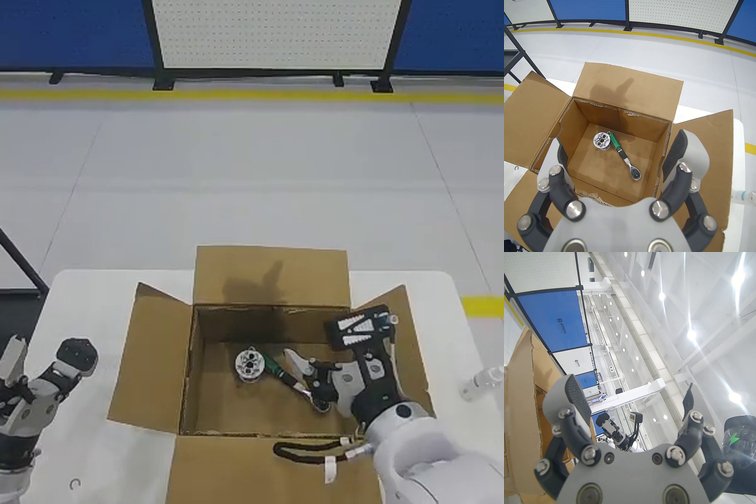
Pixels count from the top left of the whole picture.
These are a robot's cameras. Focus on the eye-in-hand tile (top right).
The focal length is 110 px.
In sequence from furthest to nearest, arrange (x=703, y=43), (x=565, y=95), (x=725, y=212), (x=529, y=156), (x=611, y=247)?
(x=703, y=43) > (x=565, y=95) > (x=529, y=156) > (x=725, y=212) > (x=611, y=247)

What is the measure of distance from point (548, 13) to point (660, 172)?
3.279 meters

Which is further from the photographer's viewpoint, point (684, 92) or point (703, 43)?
point (703, 43)

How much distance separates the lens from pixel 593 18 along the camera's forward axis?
6.310 feet

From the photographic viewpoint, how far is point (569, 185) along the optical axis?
0.072 metres

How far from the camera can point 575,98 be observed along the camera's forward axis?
13.57 inches

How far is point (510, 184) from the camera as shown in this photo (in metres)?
0.377

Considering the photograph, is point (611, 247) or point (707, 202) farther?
point (707, 202)

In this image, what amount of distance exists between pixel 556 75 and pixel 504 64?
1.087 meters

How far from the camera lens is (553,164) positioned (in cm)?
8.1

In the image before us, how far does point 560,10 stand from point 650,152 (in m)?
2.967

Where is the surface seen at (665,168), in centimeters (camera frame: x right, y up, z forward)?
(2.8, -3.6, 9.6)

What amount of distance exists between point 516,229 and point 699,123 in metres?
0.416

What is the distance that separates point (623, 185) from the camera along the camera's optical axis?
37.0cm

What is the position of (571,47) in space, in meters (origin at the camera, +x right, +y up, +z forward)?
(-0.969, 1.271, 1.772)

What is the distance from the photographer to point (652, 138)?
1.348 ft

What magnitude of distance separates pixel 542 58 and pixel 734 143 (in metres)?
2.458

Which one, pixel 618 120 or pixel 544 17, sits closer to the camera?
pixel 618 120

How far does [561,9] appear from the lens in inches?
72.87

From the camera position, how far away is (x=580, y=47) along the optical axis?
176.0cm

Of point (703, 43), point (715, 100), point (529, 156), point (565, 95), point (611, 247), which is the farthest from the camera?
point (703, 43)

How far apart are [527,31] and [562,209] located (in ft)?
11.940

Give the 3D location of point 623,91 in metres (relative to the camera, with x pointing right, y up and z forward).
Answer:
(-0.020, 0.092, 0.322)
